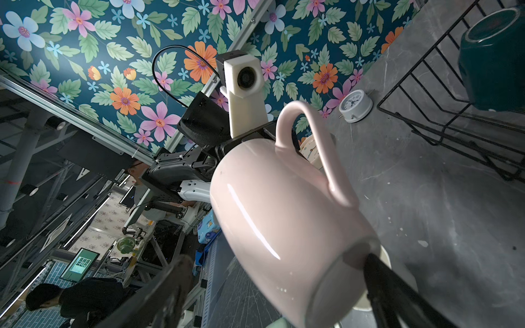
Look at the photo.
vector from the fingertips to the pale pink mug, camera axes (x right, y down, z forward), in centimeters? -> (1.0, -2.1, -0.4)
